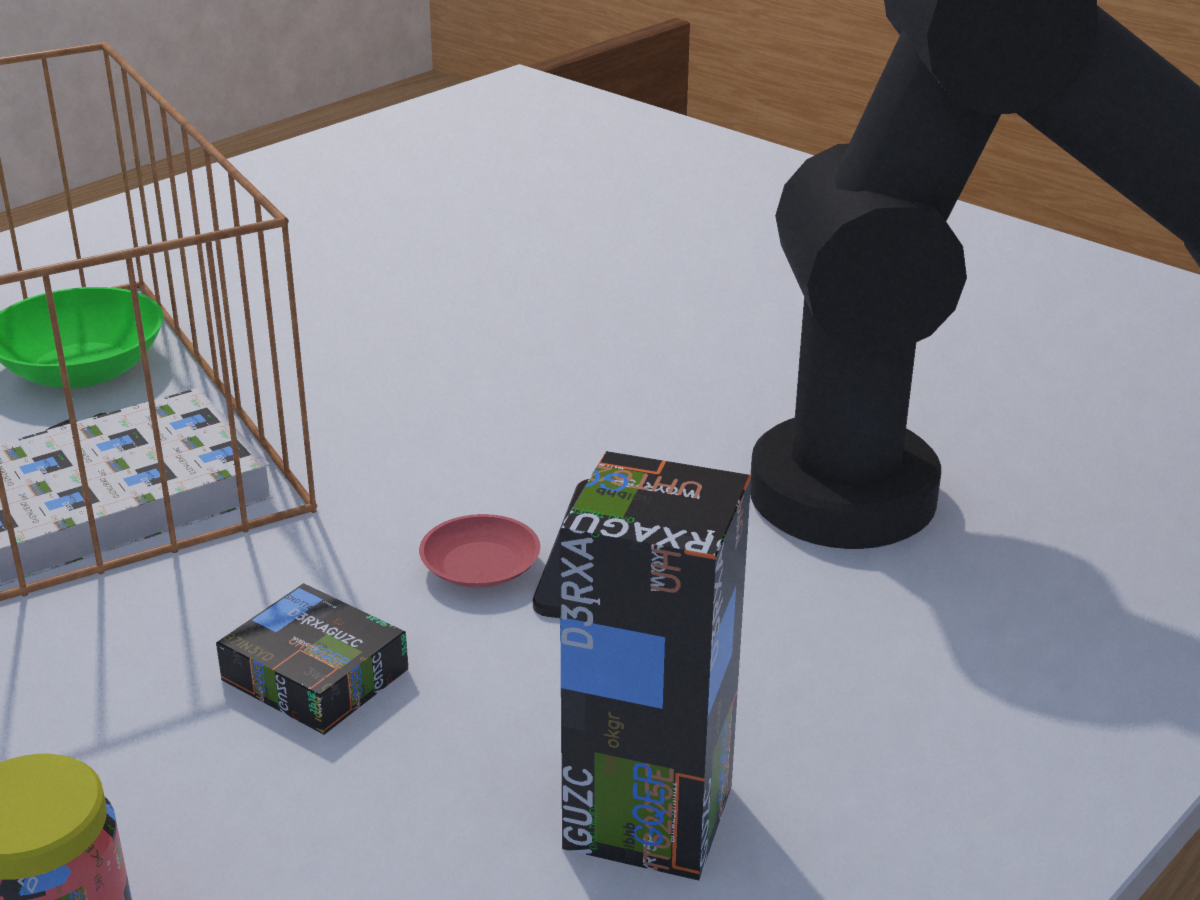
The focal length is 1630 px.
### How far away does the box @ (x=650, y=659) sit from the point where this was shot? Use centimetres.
The distance between the lens and the box @ (x=650, y=659) is 75.4 cm.

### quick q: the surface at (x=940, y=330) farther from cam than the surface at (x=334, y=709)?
Yes

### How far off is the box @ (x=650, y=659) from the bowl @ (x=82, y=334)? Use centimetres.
The Euclidean distance from the bowl @ (x=82, y=334) to the box @ (x=650, y=659) measures 72.6 cm.

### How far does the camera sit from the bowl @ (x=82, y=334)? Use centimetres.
Relative to the camera, the bowl @ (x=82, y=334) sits at a depth of 130.2 cm.

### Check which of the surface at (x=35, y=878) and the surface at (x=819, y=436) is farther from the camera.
Of the surface at (x=35, y=878) and the surface at (x=819, y=436), the camera is farther from the surface at (x=819, y=436).

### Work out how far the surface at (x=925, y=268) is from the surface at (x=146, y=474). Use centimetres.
Measured in 3D, the distance from the surface at (x=925, y=268) to the surface at (x=146, y=474) is 52.6 cm.

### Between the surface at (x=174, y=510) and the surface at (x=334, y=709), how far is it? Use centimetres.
The estimated distance from the surface at (x=174, y=510) to the surface at (x=334, y=709) is 23.9 cm.

